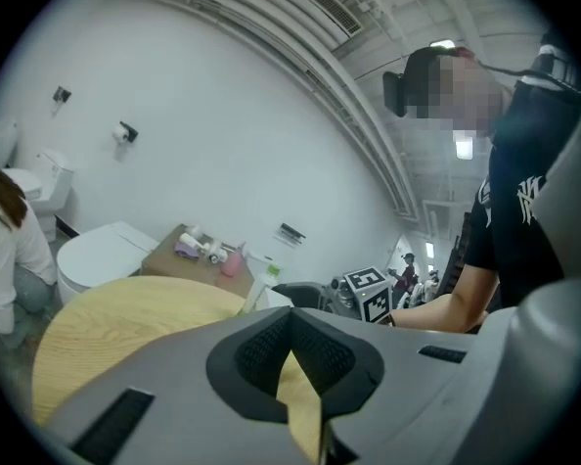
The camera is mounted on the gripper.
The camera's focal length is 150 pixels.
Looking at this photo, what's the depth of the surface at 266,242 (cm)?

Looks like 135 centimetres.

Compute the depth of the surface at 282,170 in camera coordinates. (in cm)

Roughly 126 centimetres from the viewpoint.

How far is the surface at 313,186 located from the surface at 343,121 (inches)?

Best guess: 31 inches.

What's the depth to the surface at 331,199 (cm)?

About 159 centimetres from the camera.

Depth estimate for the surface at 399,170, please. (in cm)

It's about 150 centimetres away.

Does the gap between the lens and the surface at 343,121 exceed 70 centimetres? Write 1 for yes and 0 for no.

1

